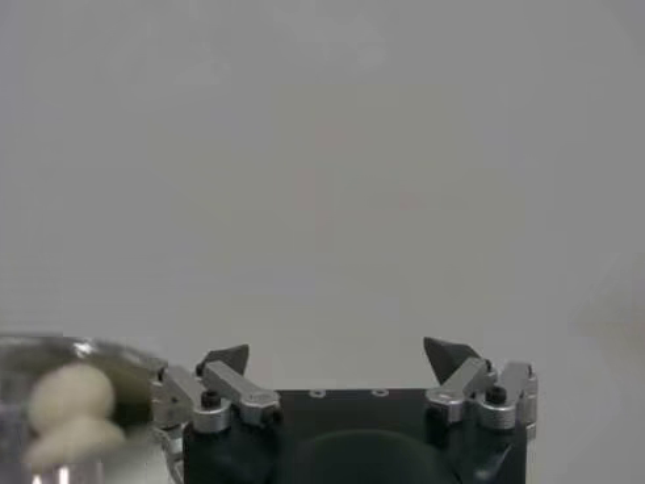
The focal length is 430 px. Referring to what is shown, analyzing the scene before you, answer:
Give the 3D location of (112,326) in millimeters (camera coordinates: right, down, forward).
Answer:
(-335, 135, 681)

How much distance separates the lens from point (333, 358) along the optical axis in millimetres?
572

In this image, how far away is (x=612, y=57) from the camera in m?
0.515

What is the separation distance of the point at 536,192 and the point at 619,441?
29.3 centimetres

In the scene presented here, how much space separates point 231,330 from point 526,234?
1.352 ft

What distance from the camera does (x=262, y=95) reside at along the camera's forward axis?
0.653 meters

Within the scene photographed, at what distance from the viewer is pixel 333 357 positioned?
1.877 ft

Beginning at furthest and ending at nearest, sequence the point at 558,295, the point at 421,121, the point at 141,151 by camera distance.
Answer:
1. the point at 141,151
2. the point at 421,121
3. the point at 558,295

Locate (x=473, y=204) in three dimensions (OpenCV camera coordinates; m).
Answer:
(0.188, -0.046, 0.540)

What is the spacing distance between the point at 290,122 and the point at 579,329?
0.459m

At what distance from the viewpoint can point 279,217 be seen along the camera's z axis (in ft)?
2.032

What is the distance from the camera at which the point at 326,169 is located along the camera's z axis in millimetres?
606

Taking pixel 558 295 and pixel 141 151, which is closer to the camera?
pixel 558 295

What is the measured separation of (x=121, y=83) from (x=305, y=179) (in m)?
0.384

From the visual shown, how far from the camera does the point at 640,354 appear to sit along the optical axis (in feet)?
1.564

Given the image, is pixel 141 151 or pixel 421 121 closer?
pixel 421 121

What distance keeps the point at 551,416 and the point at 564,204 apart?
0.247 m

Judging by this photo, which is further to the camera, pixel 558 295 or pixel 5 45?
pixel 5 45

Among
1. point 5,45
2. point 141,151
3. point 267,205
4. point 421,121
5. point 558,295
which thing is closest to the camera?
point 558,295

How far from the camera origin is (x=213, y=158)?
2.175ft

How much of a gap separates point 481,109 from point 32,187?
0.751m

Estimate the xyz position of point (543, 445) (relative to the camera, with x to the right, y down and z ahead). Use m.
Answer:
(0.255, 0.235, 0.494)

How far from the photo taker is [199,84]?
0.688m
